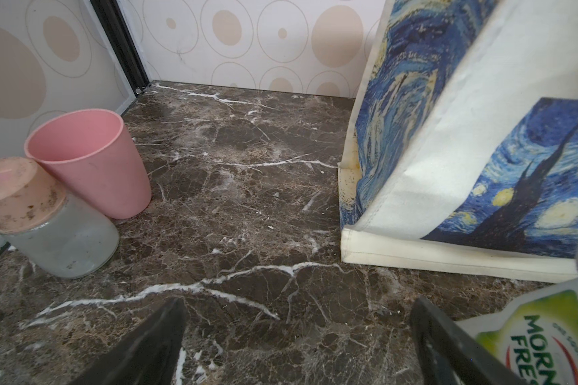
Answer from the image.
Question: If the photo is rotated 90 degrees clockwise, which ends up farther right: the pink cup or the cork-topped jar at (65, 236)?
A. the pink cup B. the cork-topped jar
Answer: A. the pink cup

Question: If you stood beside the camera facing the same way as the lens, which side is the pink cup on, right or left?
A. left B. right
Answer: A. left

Question: Which is safer from a crop that removes the bottom part of the photo, the pink cup or the cork-topped jar?
A. the pink cup B. the cork-topped jar
Answer: A. the pink cup

